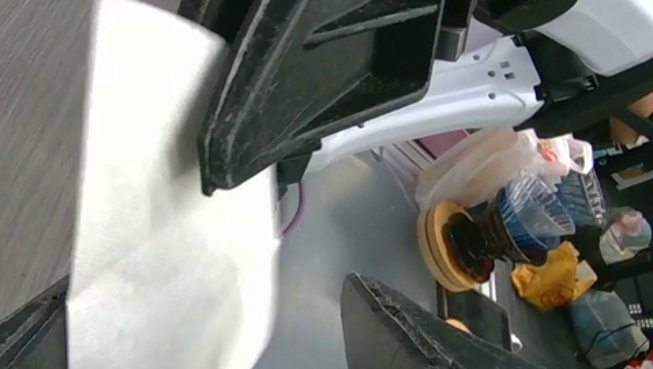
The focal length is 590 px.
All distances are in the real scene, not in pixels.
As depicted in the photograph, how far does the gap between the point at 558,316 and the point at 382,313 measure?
3556 millimetres

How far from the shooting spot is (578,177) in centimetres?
80.6

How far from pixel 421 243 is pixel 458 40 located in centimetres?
64.3

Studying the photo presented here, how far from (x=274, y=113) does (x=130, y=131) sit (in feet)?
0.108

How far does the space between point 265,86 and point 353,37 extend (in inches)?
1.79

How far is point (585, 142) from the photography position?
80.1cm

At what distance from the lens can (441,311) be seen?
0.783m

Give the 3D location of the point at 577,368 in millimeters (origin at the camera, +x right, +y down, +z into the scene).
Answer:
(1308, 979, 3299)

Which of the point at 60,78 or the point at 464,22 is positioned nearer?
the point at 464,22

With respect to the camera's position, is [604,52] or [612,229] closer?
[604,52]

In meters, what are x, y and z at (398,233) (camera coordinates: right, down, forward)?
(0.091, 0.065, 0.797)

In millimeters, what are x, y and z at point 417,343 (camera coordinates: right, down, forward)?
(14, 25, 95)

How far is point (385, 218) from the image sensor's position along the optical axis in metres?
0.784

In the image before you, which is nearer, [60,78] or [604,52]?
[604,52]

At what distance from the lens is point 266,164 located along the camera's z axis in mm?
126

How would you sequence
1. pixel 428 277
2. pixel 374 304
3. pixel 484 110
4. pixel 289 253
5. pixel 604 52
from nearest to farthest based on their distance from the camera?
pixel 374 304 < pixel 604 52 < pixel 484 110 < pixel 289 253 < pixel 428 277

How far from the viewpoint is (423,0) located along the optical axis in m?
0.158

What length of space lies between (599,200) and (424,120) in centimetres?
48.9

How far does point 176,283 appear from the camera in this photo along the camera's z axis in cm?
11.6

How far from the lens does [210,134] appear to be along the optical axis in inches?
4.33

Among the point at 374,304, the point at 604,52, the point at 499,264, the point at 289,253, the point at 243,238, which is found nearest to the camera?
the point at 374,304

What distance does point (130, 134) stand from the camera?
10.0 centimetres
